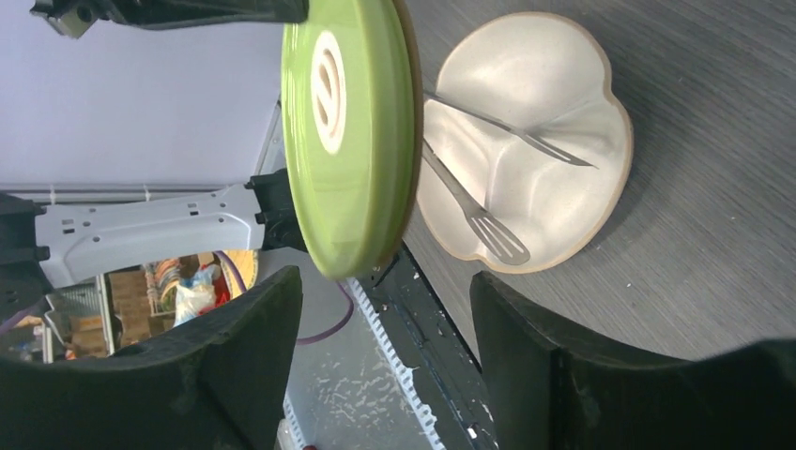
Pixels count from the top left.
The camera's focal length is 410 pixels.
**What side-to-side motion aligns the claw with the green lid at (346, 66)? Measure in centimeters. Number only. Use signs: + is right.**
-1.0

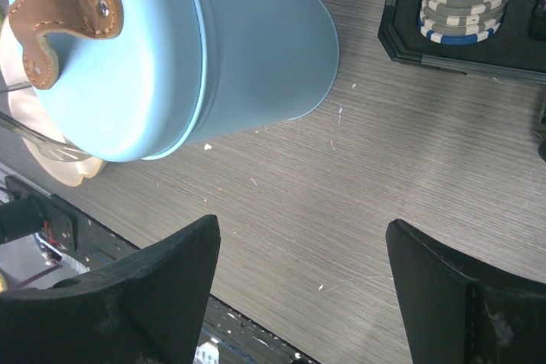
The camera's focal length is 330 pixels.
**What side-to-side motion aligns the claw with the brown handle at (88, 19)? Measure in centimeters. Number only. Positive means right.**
-7.6

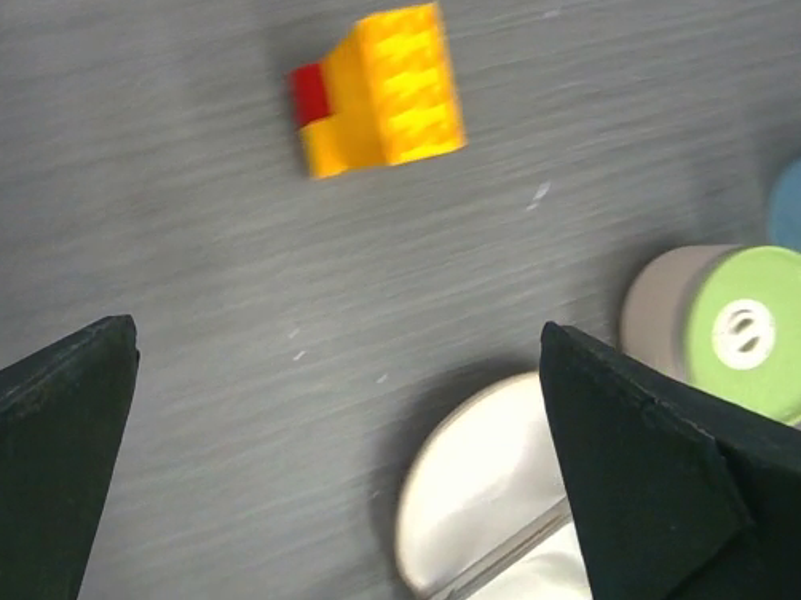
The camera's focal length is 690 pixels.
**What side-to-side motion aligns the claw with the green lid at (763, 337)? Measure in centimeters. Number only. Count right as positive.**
+26.0

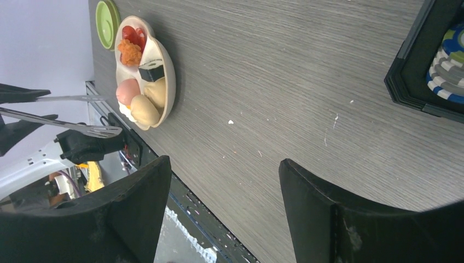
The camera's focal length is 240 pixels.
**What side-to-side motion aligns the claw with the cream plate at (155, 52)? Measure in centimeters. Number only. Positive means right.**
-12.2

